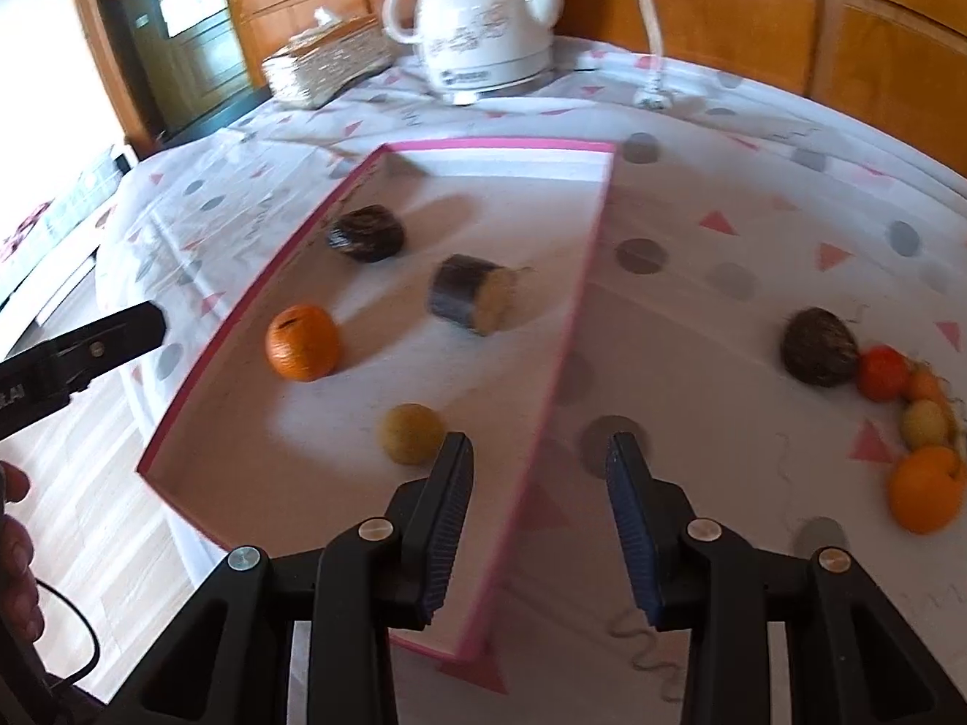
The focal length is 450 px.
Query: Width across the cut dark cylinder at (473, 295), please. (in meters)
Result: approx. 0.040 meters
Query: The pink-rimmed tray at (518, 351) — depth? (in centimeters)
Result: approx. 21.4 centimeters
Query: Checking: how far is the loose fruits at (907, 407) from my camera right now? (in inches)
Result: approx. 6.8 inches
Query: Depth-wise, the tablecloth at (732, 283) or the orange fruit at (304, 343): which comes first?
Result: the orange fruit
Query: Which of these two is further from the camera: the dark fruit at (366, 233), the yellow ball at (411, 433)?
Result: the dark fruit
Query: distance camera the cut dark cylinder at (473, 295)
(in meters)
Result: approx. 0.198 meters
